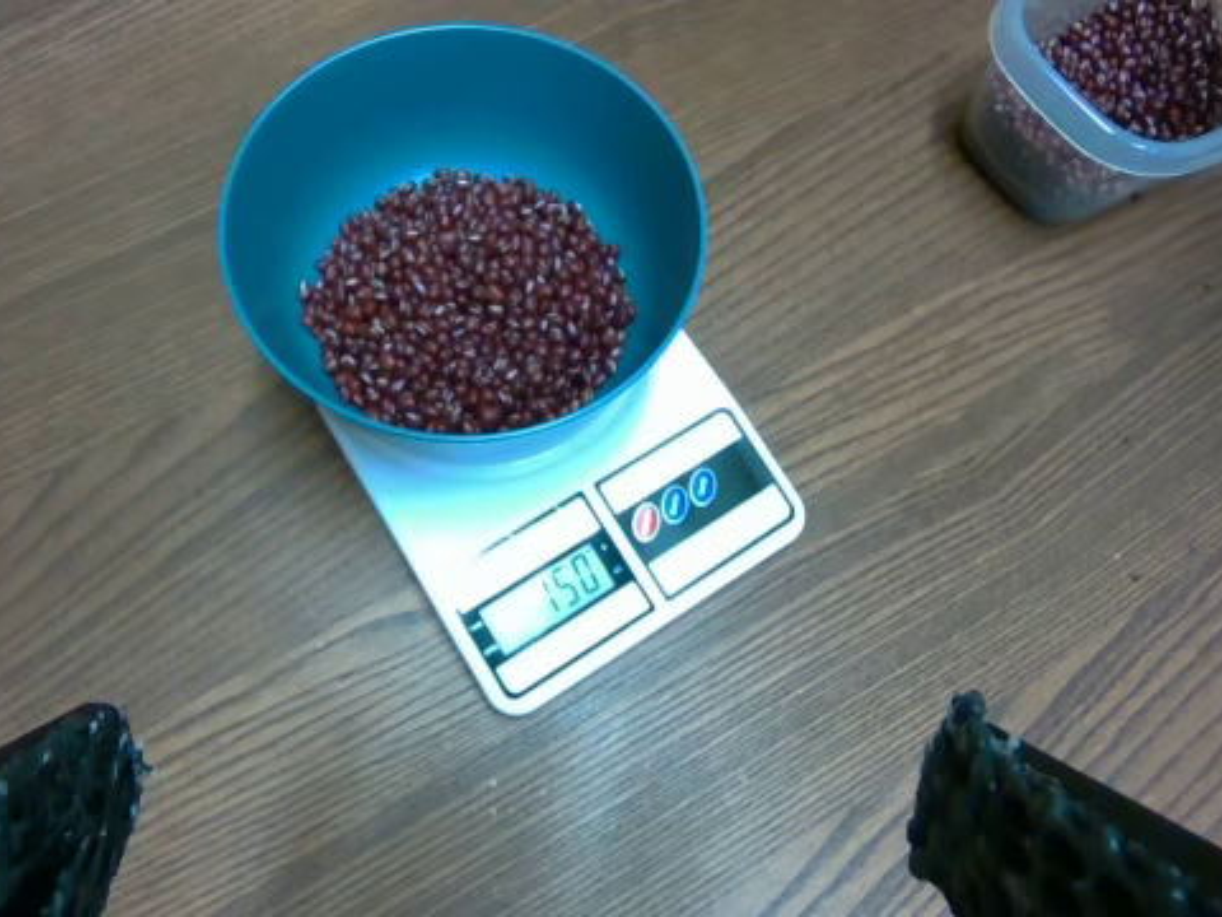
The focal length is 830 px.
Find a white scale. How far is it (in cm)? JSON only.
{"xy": [574, 543], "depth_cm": 33.3}
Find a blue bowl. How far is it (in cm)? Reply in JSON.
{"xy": [490, 100], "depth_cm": 33.4}
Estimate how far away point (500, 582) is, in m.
0.327
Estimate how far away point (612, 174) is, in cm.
33.7
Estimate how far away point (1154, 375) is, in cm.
39.2
